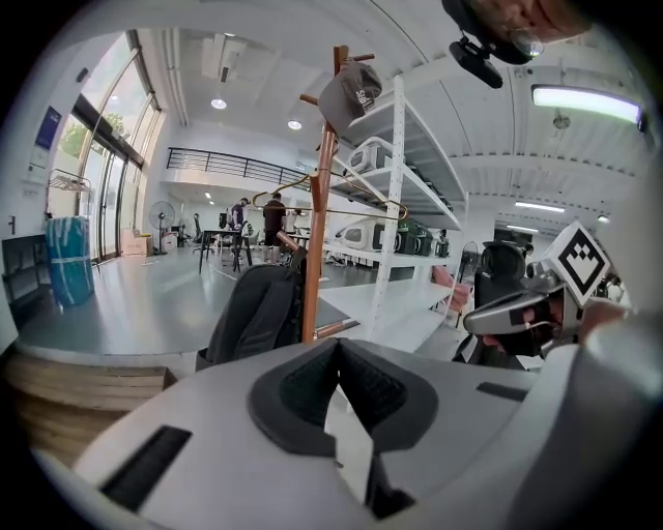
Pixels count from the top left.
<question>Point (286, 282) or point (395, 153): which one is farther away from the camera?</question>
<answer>Point (395, 153).</answer>
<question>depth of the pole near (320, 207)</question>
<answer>Approximately 31.8 cm.</answer>
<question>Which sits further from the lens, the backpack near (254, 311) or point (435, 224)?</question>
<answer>Point (435, 224).</answer>
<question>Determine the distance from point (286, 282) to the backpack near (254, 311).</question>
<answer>Approximately 9.3 cm.</answer>
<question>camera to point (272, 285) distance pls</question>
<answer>Approximately 31.6 cm.</answer>
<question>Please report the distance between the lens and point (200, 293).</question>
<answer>Approximately 150.6 cm.</answer>
